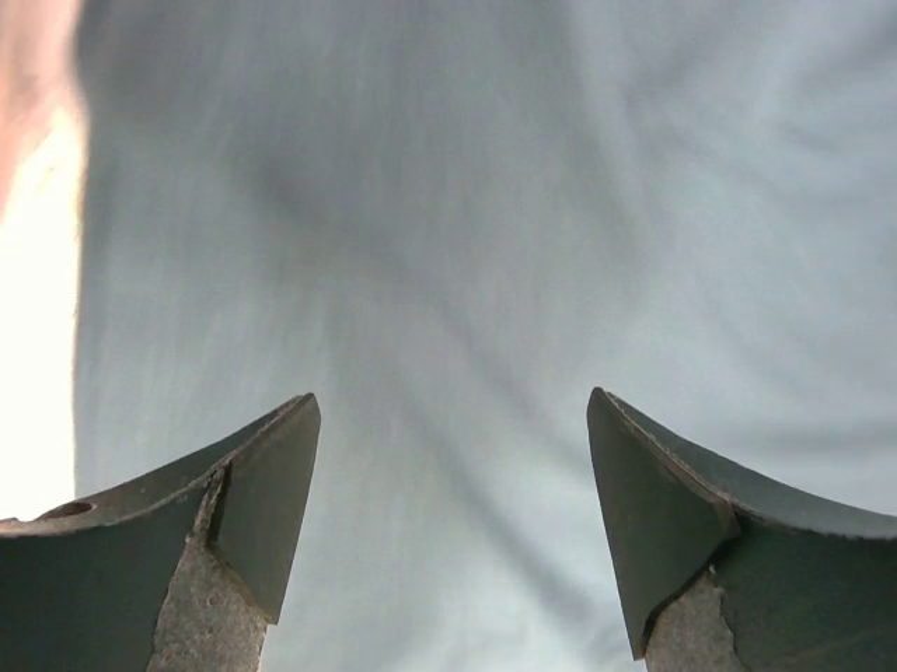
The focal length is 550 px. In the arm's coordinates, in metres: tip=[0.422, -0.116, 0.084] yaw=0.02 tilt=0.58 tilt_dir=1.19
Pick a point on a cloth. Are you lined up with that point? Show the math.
Cloth: at (443, 217)
Where the gripper would land: (405, 322)
Gap right in the picture: about 0.016 m
Gap up in the picture: about 0.041 m
Picture right, in the arm's axes = (cos(yaw), sin(yaw)) = (cos(0.02), sin(0.02)) = (1.000, 0.020)
Picture up, in the arm's axes = (-sin(yaw), cos(yaw)) = (-0.020, 1.000)
Move = gap right * picture right + gap up * picture up = 0.016 * (1.000, 0.020) + 0.041 * (-0.020, 1.000) = (0.015, 0.041) m
Target = tip + move = (0.422, -0.116) + (0.015, 0.041) = (0.437, -0.075) m
Distance to move = sqrt(0.015^2 + 0.041^2) = 0.044 m
Lined up (within 0.02 m)? 0.044 >= 0.02, so no
